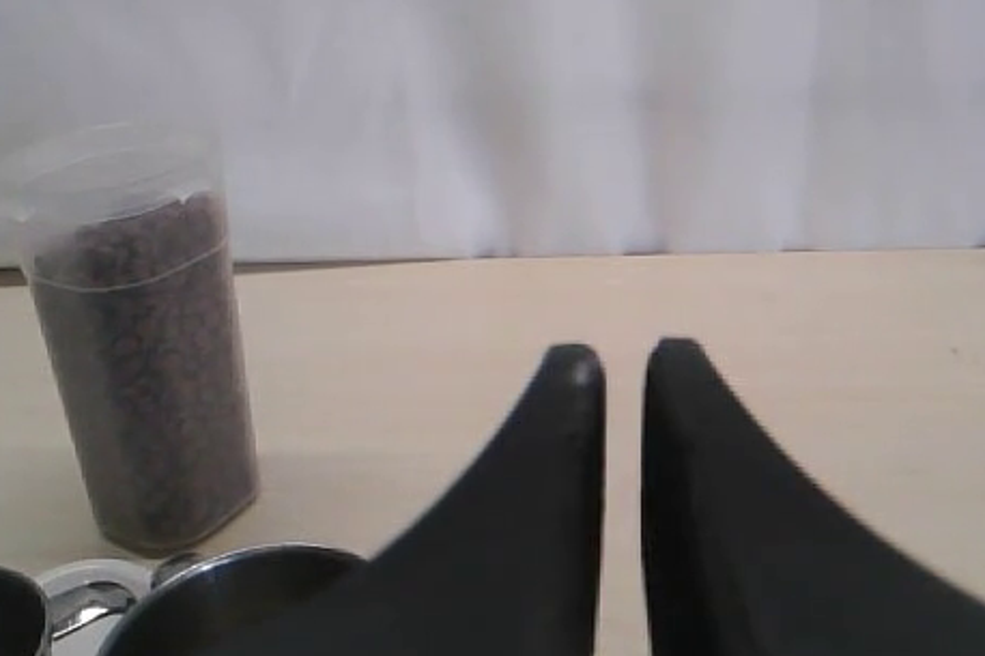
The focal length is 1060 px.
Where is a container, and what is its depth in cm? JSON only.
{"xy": [112, 209], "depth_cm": 40.7}
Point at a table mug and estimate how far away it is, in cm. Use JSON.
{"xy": [205, 601], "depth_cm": 33.0}
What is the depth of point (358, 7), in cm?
67.8
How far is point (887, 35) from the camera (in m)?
0.678
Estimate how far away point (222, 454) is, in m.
0.466
